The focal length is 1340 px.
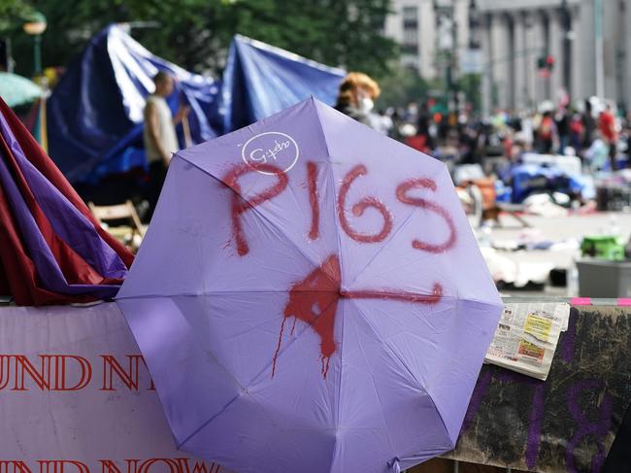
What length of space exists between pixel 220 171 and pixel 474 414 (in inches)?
52.5

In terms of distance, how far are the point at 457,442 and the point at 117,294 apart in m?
1.42

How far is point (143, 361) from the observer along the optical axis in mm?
4777

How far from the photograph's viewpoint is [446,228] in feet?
15.0

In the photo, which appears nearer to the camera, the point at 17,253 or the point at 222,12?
the point at 17,253

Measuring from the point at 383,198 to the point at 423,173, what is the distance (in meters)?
0.24

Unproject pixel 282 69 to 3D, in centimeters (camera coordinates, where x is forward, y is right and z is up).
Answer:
(1666, -40, 207)

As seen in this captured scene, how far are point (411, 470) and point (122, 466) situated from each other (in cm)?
105

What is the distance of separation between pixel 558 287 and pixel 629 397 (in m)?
6.00

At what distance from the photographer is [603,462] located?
4859 mm

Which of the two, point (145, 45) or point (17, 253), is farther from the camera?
point (145, 45)

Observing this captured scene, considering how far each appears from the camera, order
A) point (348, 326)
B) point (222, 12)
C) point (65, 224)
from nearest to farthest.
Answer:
point (348, 326) < point (65, 224) < point (222, 12)

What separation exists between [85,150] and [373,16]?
35.0 m

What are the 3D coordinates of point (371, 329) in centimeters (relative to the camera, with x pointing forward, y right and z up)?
(421, 18, -29)

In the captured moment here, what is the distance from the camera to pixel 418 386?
4.26 meters

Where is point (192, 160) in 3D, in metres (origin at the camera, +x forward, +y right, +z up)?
(4.48, -0.41, 0.25)

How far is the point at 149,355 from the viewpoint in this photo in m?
4.29

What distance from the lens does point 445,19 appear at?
4903 centimetres

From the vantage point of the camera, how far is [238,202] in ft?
14.4

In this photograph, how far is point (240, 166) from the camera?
14.6 feet

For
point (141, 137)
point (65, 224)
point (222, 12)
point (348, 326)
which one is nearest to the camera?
point (348, 326)

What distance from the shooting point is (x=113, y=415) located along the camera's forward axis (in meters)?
4.78

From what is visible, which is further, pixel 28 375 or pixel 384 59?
pixel 384 59
